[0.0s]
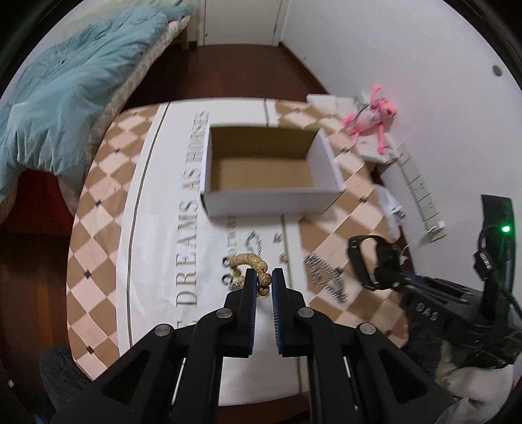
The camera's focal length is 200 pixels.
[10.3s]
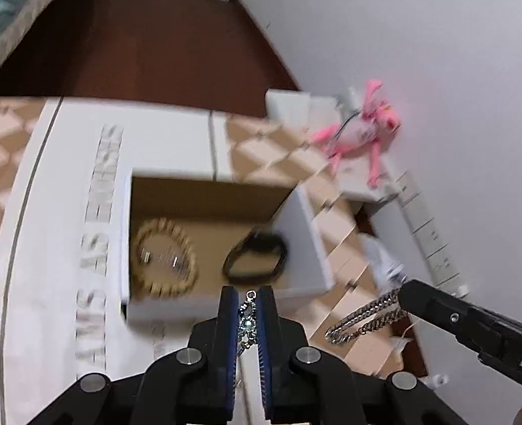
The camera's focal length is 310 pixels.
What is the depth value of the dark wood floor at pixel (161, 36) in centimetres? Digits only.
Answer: 140.8
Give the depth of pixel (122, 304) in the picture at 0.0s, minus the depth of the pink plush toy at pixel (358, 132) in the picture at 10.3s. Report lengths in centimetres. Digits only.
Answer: -70.6
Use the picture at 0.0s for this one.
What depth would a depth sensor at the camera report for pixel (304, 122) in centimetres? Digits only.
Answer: 40.0
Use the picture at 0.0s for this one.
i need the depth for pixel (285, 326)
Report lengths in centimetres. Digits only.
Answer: 7.3
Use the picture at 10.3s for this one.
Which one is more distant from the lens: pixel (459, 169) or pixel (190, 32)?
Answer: pixel (190, 32)
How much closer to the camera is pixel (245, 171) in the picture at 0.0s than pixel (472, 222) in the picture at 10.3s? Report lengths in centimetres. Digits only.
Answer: 37.4
